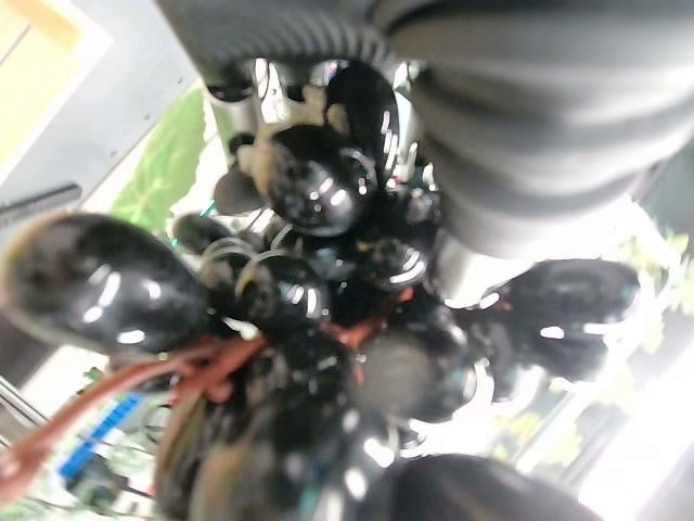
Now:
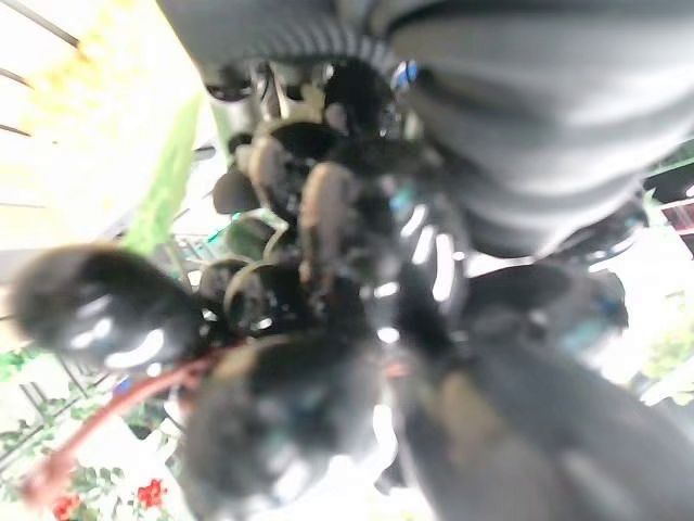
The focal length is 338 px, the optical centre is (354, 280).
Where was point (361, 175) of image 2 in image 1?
moved
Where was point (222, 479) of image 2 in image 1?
out of view
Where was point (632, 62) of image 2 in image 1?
on the gripper
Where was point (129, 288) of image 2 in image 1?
on the gripper
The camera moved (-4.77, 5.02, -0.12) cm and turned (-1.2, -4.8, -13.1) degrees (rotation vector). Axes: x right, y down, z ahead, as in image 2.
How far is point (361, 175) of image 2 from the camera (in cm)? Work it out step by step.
In image 1: it moved, so can't triangulate
Estimated depth ≈ 6.2 cm
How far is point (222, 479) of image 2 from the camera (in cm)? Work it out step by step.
In image 1: out of view, so can't triangulate
Estimated depth ≈ 5.7 cm
